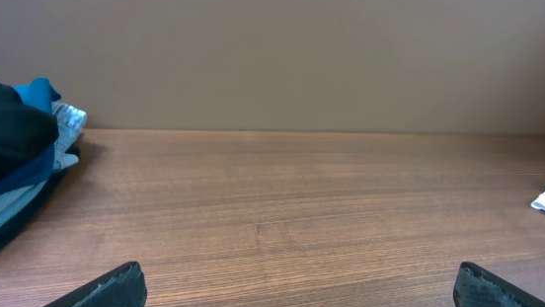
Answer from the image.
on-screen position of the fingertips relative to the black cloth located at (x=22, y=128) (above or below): below
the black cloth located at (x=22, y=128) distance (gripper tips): 37 centimeters
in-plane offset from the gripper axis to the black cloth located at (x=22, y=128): 29 centimeters to the left, 4 centimeters down
